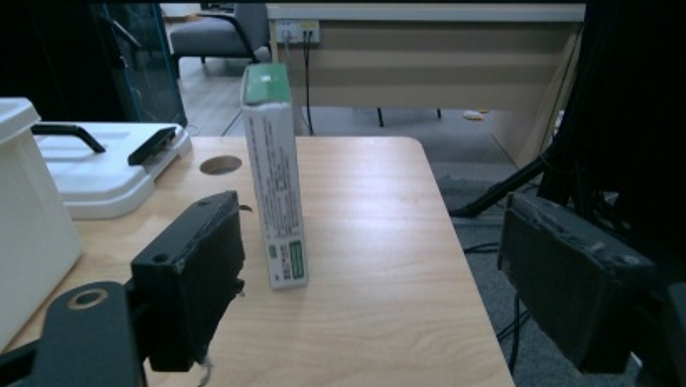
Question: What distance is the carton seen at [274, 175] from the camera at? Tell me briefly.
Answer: 21.6 centimeters.

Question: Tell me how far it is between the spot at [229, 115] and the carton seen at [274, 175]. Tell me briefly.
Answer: Straight line: 226.8 centimeters.

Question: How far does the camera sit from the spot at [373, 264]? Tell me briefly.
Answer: Looks like 29.1 centimeters.

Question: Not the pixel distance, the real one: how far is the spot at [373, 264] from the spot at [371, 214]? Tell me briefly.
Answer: Around 6.9 centimeters, point to point.

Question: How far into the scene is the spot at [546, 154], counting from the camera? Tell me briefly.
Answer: It's 123.4 centimeters away.

